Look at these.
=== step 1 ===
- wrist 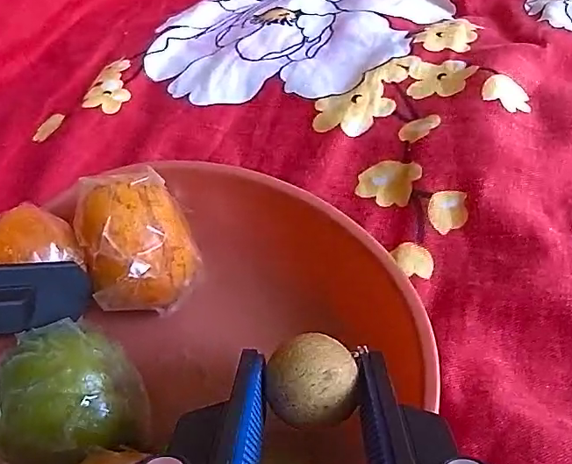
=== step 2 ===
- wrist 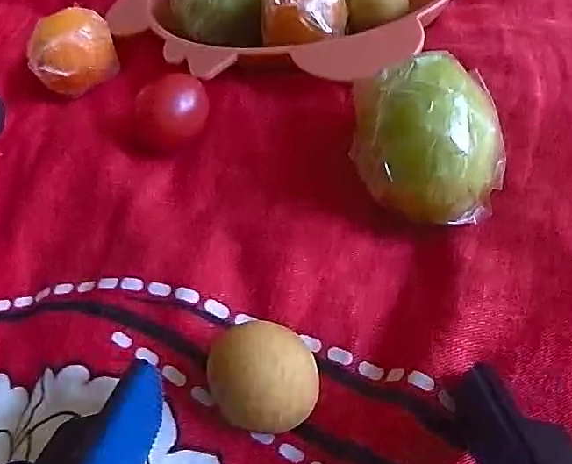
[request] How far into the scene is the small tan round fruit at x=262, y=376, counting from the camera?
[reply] 115 mm
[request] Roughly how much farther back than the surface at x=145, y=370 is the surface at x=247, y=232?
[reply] 47 mm
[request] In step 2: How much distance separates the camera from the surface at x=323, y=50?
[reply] 181 mm
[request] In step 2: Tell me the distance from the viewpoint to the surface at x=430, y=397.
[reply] 115 mm
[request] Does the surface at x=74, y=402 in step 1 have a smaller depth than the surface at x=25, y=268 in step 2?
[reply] Yes
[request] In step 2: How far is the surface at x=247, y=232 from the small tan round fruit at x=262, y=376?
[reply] 52 mm
